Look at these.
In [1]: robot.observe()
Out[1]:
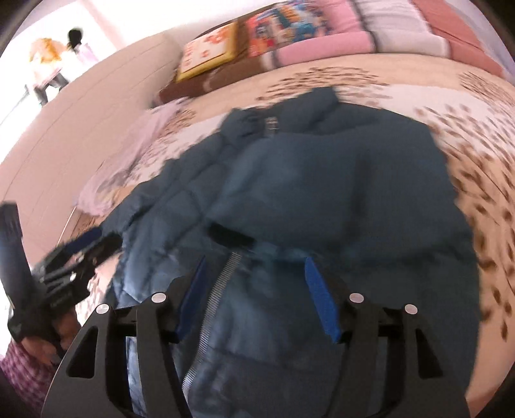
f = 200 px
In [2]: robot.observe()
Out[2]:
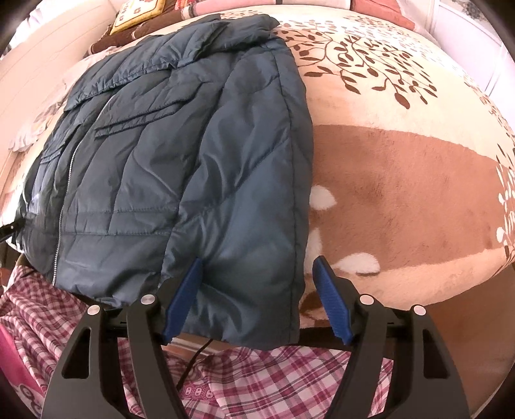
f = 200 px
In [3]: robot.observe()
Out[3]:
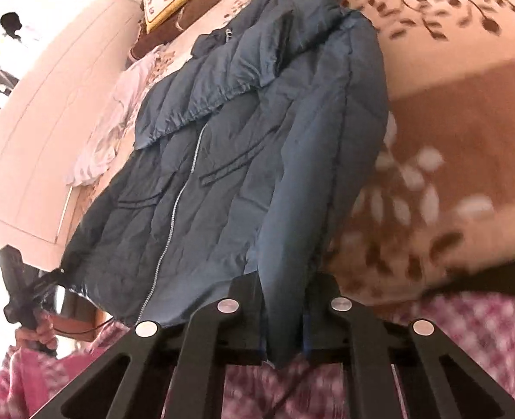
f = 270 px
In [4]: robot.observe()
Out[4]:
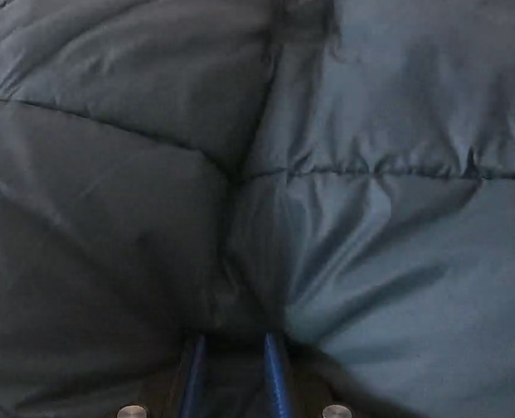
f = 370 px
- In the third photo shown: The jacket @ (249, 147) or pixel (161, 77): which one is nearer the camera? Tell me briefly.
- That's the jacket @ (249, 147).
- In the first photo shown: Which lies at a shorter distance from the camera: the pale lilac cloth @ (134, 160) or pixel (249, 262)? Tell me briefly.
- Pretty sure it's pixel (249, 262).
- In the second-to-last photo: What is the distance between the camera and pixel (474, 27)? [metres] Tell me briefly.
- Approximately 0.164 meters.
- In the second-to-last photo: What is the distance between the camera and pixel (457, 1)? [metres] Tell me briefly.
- Maybe 0.181 meters.
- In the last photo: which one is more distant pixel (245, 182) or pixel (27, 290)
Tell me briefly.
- Pixel (245, 182) is further.
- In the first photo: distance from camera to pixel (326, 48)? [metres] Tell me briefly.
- Around 0.515 meters.
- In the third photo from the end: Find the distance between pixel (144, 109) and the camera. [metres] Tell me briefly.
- I'd say 0.164 meters.
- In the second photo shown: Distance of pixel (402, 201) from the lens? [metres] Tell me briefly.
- Around 0.130 meters.
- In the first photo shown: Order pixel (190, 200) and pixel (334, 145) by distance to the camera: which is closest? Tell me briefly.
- Pixel (334, 145) is in front.
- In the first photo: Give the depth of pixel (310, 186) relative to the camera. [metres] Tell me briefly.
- Close to 0.199 meters.
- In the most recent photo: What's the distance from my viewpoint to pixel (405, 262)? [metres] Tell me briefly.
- Somewhere near 0.089 meters.
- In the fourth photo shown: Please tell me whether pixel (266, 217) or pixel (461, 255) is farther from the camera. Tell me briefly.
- My answer is pixel (266, 217).
